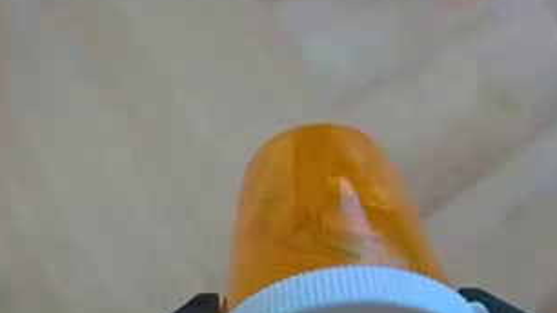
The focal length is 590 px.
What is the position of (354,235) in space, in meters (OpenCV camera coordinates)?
(0.012, 0.012, 0.090)

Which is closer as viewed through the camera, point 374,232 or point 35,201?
point 374,232

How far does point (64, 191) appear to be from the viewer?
20.2 centimetres

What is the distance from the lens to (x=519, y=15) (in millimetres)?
353

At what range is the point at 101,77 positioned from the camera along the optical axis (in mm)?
217

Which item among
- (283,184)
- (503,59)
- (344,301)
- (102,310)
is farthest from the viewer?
(503,59)

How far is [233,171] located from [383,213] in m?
0.128

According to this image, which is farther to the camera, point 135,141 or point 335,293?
point 135,141

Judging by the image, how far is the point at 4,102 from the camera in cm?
20.5

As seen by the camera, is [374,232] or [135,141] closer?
[374,232]

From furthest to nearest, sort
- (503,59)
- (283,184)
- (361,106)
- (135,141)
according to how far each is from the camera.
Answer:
(503,59) > (361,106) > (135,141) > (283,184)

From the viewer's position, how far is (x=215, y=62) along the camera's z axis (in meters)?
0.231

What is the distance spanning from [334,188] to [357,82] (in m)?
0.210

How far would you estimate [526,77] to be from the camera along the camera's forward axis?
1.118 ft

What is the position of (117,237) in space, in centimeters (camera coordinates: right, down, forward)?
(-5.6, 2.8, 20.2)

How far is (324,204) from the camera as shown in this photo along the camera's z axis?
0.097 m

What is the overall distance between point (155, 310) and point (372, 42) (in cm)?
18.6

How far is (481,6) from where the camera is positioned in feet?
1.137

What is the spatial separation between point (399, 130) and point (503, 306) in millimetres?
209

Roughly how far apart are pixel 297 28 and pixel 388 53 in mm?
52

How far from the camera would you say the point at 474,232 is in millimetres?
295

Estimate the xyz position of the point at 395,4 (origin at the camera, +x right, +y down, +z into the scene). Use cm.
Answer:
(6.4, -8.1, 32.9)

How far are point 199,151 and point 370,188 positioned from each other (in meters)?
0.125
